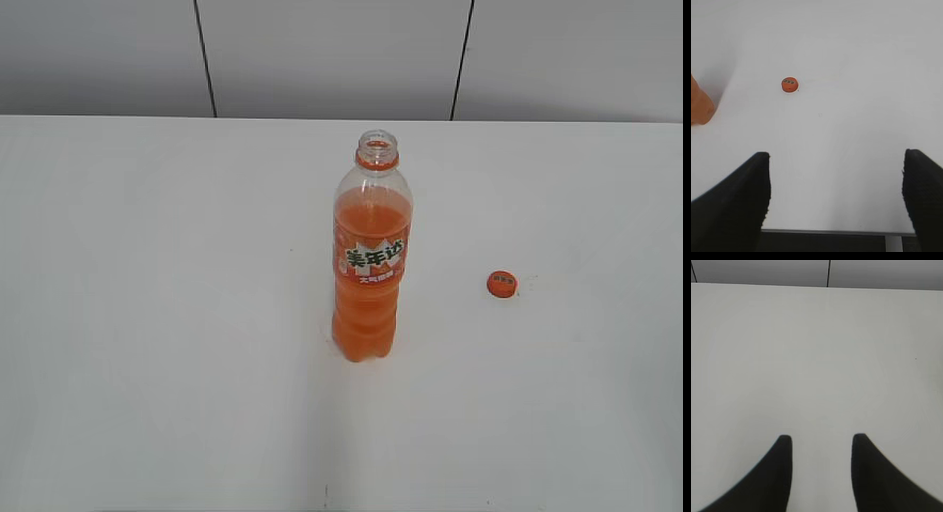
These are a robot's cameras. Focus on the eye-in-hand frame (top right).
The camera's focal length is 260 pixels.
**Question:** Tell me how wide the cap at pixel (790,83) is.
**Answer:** ~0.031 m

